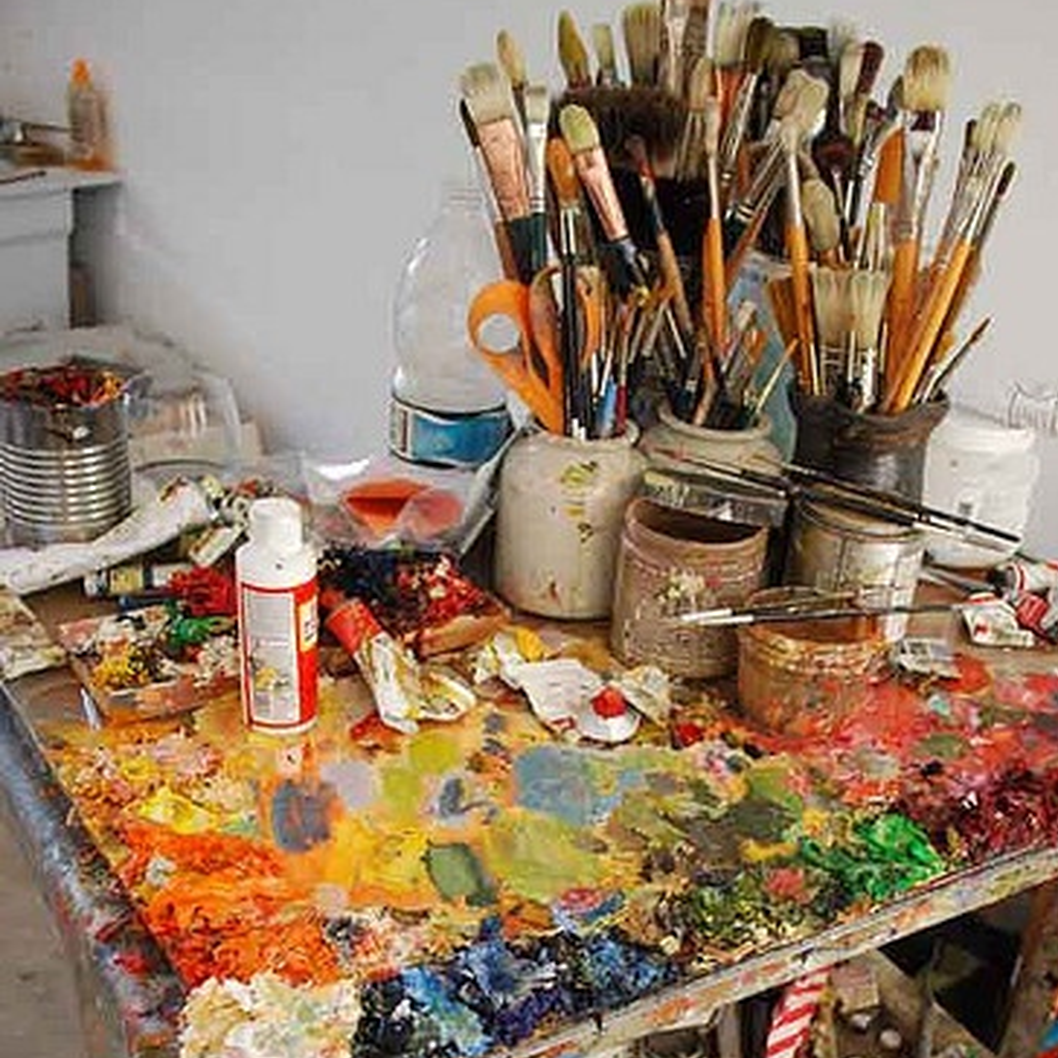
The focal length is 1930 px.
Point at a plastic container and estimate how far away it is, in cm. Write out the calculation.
Position in the image: (443, 347)
Edge pixels: (443, 463), (449, 184)
Size in pixels = sqrt((449 - 443)^2 + (463 - 184)^2) = 279 px
True size: about 27.4 cm
Depth = focal length * true size / size in pixels = 1930 * 27.4 / 279 = 189.5 cm
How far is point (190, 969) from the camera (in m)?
1.25
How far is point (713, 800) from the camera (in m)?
1.44
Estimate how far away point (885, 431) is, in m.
1.56
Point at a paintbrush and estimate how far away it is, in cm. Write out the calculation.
Position in the image: (917, 178)
Edge pixels: (896, 356), (931, 47)
Size in pixels = sqrt((931 - 896)^2 + (356 - 47)^2) = 311 px
True size: about 25.3 cm
Depth = focal length * true size / size in pixels = 1930 * 25.3 / 311 = 157.0 cm
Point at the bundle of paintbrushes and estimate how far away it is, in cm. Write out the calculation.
Position in the image: (739, 190)
Edge pixels: (466, 103), (972, 283)
Size in pixels = sqrt((972 - 466)^2 + (283 - 103)^2) = 537 px
True size: about 44.3 cm
Depth = focal length * true size / size in pixels = 1930 * 44.3 / 537 = 159.2 cm
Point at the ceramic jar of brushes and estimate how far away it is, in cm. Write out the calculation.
Position in the image: (562, 521)
Edge pixels: (542, 614), (582, 443)
Size in pixels = sqrt((582 - 542)^2 + (614 - 443)^2) = 176 px
True size: about 14.8 cm
Depth = focal length * true size / size in pixels = 1930 * 14.8 / 176 = 162.3 cm
